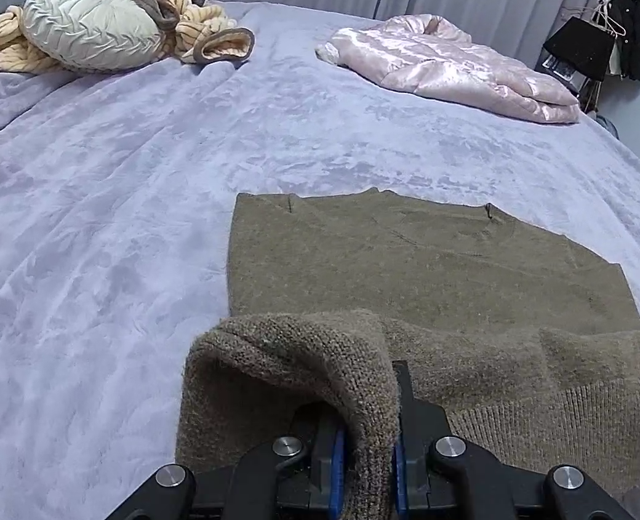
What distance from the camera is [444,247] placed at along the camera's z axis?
35.8cm

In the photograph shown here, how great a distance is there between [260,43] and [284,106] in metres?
0.42

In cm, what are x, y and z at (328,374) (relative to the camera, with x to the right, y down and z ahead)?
(0.2, 2.9, 9.4)

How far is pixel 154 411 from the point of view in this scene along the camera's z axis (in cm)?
20.7

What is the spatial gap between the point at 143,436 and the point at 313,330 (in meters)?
0.17

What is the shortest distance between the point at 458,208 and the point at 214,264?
0.27m

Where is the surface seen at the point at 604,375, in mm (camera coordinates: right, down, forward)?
(138, 57, 142)

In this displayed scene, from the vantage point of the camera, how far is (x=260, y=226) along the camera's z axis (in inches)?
13.20

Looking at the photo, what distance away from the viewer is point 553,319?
0.29 meters

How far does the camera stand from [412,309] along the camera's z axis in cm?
29.3

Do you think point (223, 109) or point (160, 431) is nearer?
point (160, 431)

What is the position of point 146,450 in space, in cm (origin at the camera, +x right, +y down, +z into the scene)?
(-10.5, 10.9, 18.7)

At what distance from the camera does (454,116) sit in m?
0.61

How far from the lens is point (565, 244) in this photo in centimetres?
38.7

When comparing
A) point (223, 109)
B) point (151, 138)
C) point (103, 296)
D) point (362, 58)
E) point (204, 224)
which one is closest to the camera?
point (103, 296)

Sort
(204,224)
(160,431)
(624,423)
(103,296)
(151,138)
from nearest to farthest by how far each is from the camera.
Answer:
1. (624,423)
2. (160,431)
3. (103,296)
4. (204,224)
5. (151,138)

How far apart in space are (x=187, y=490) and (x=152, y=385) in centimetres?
17.7

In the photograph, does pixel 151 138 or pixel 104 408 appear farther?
pixel 151 138

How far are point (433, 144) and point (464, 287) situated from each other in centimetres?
28.1

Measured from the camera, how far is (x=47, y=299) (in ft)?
0.82

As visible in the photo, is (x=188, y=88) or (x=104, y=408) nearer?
(x=104, y=408)

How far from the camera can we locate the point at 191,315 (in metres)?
0.27

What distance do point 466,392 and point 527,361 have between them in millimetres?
35
